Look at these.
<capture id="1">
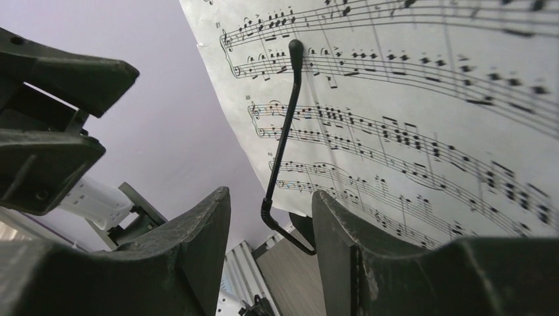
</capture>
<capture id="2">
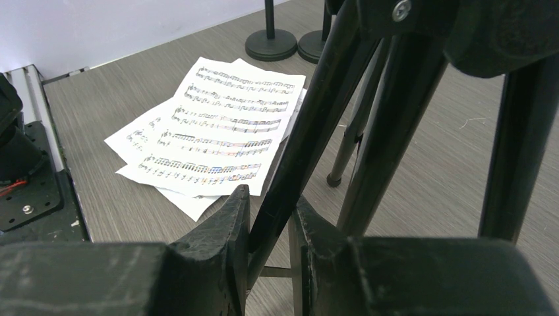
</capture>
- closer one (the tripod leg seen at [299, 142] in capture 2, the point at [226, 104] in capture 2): tripod leg seen at [299, 142] in capture 2
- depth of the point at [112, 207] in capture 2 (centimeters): 36
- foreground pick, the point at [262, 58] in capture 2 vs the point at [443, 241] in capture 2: point at [443, 241] in capture 2
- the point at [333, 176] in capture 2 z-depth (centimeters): 36
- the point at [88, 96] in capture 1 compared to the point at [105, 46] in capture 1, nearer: point at [88, 96] in capture 1
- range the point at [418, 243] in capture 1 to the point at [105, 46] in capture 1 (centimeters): 63
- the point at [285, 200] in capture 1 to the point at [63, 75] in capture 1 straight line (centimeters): 17
